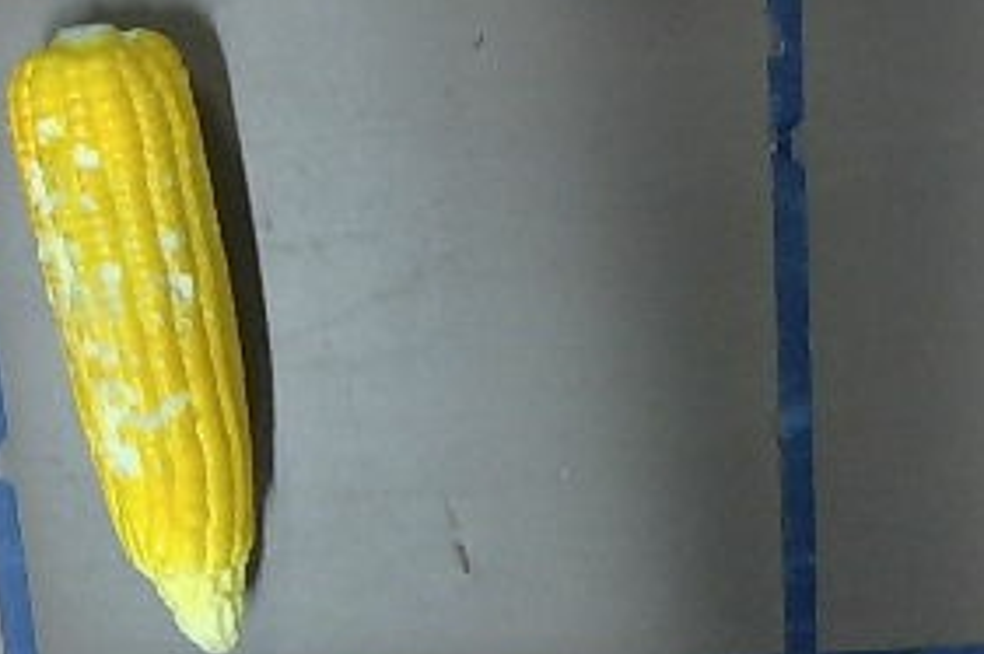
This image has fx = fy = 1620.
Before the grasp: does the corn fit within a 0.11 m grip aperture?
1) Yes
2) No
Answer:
1
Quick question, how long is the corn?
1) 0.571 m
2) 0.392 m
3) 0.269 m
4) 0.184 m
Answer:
4
